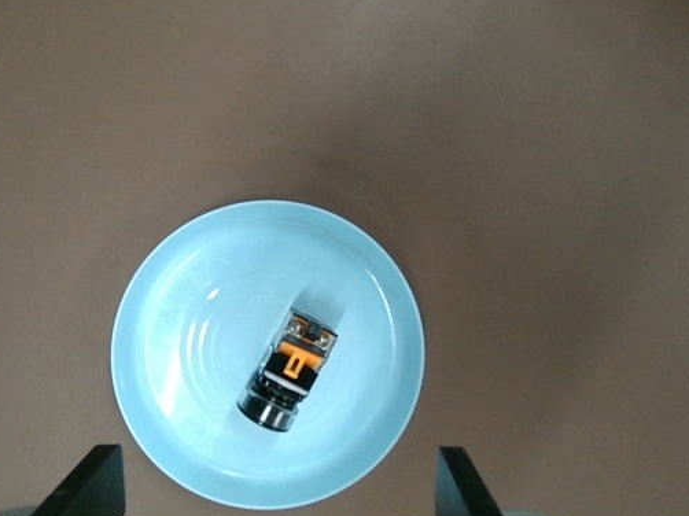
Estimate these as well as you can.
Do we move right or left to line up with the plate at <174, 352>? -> My answer: left.
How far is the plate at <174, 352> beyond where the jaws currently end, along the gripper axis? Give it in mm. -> 156 millimeters along the approach axis.
